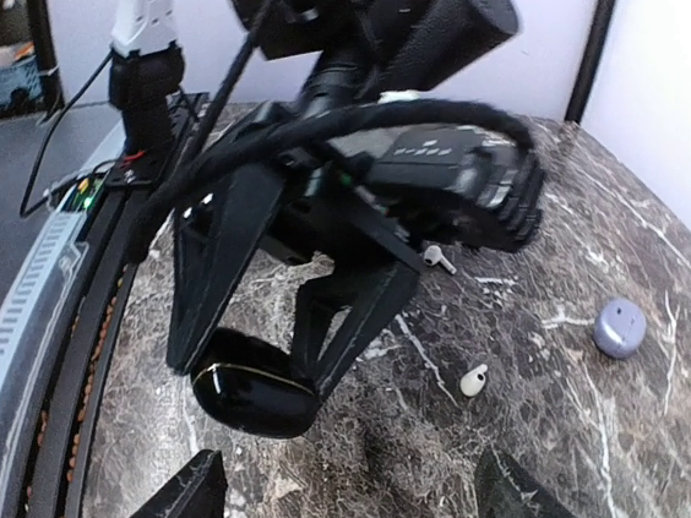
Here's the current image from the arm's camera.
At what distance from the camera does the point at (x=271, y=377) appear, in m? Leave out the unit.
0.147
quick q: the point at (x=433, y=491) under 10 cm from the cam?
nope
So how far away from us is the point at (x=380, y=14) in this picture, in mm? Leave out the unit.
174
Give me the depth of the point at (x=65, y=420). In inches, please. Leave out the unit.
8.9
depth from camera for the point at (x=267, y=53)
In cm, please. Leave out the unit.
21.5
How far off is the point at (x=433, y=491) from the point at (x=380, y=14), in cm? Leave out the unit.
26.0
